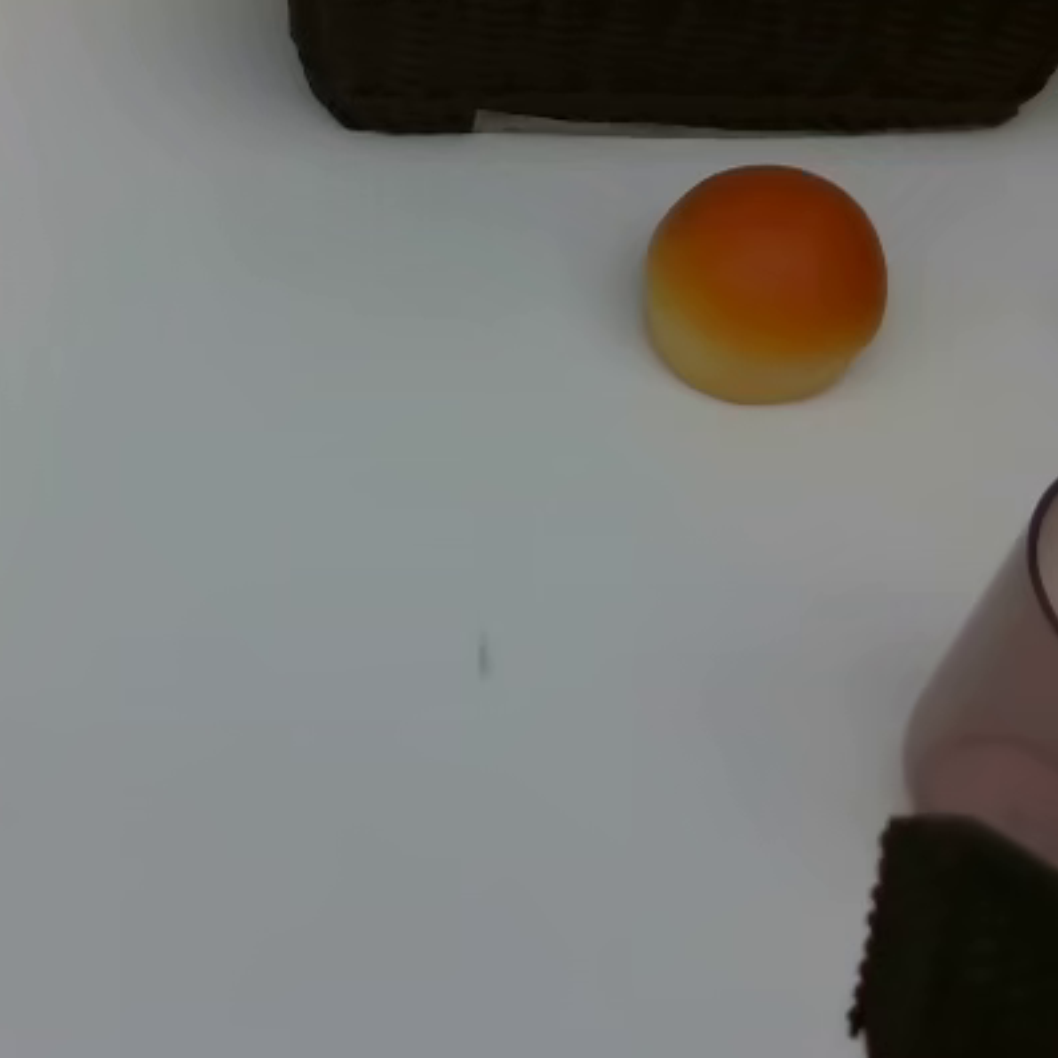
Estimate, in the real 3D scene, the distance from the peach-like fruit at (766, 281) to the mauve cup at (1051, 662). Measure in m. Reply in plain English.

A string stretched from the peach-like fruit to the mauve cup would measure 0.160 m.

Can you tell how far the mauve cup is from the camera (m)? Reply in plain English.

As far as I can tell, the mauve cup is 0.308 m from the camera.

Does the peach-like fruit measure less than 0.04 m from side to side? True or false?

false

